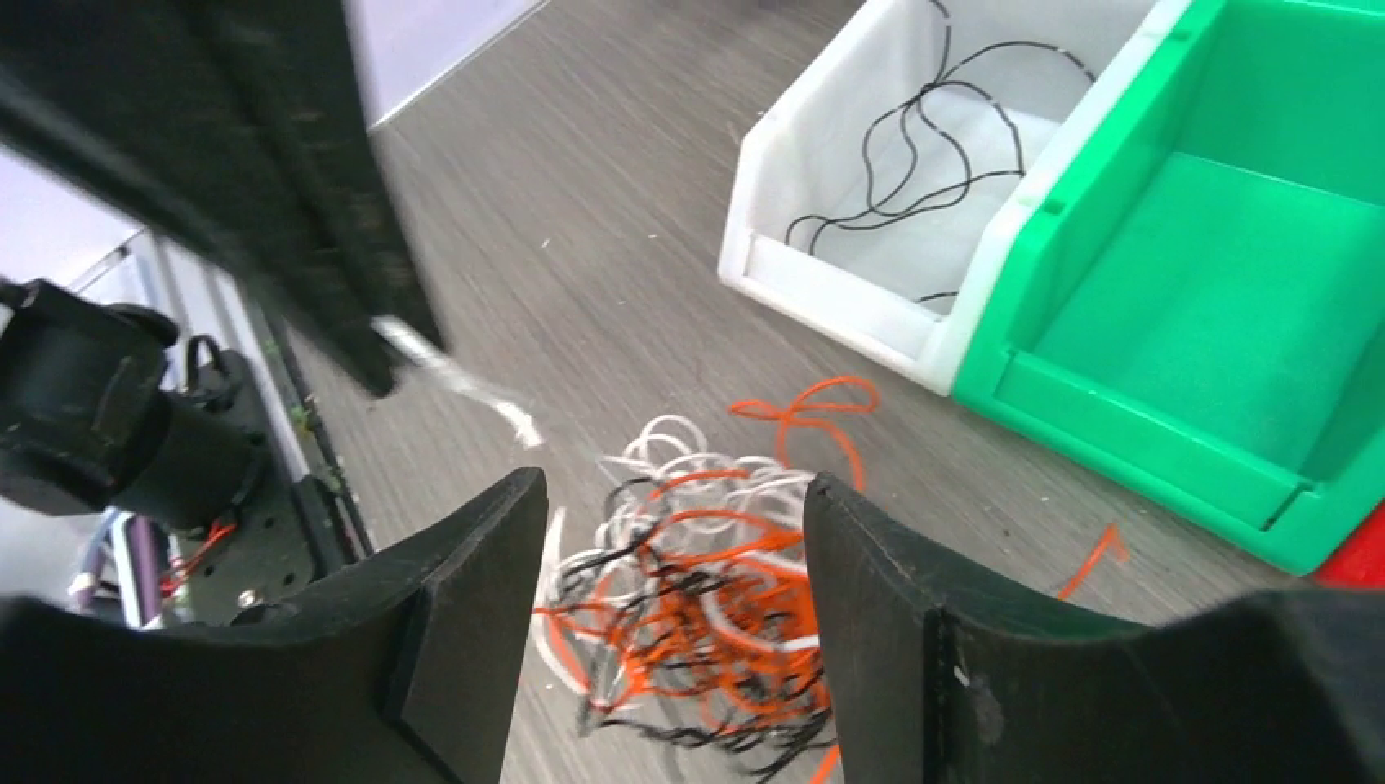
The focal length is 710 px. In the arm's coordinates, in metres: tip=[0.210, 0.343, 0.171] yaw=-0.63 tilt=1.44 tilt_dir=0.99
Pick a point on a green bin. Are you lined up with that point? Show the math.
Green bin: pixel (1175, 355)
Where the gripper would land, going straight down: (788, 641)
Gap right in the picture ≈ 0.164 m
Gap up in the picture ≈ 0.100 m
Picture right, in the arm's axes = (cos(yaw), sin(yaw)) = (cos(-0.63), sin(-0.63)) = (0.808, -0.589)
Picture up, in the arm's axes = (-sin(yaw), cos(yaw)) = (0.589, 0.808)
Move = gap right × picture right + gap up × picture up = 0.164 × (0.808, -0.589) + 0.100 × (0.589, 0.808) = (0.191, -0.016) m
New position = tip + move = (0.210, 0.343) + (0.191, -0.016) = (0.401, 0.327) m
Length of the move = √(0.191² + (-0.016)²) = 0.192 m
Lined up (within 0.02 m)? 0.192 ≥ 0.02, so no
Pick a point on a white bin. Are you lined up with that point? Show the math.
White bin: pixel (853, 286)
Where the gripper would land, going straight down: (788, 641)
Gap right in the picture ≈ 0.044 m
Gap up in the picture ≈ 0.128 m
Picture right, in the arm's axes = (cos(yaw), sin(yaw)) = (cos(-0.63), sin(-0.63)) = (0.808, -0.589)
Picture up, in the arm's axes = (-sin(yaw), cos(yaw)) = (0.589, 0.808)
Move = gap right × picture right + gap up × picture up = 0.044 × (0.808, -0.589) + 0.128 × (0.589, 0.808) = (0.111, 0.078) m
New position = tip + move = (0.210, 0.343) + (0.111, 0.078) = (0.321, 0.421) m
Length of the move = √(0.111² + 0.078²) = 0.136 m
Lined up (within 0.02 m)? 0.136 ≥ 0.02, so no
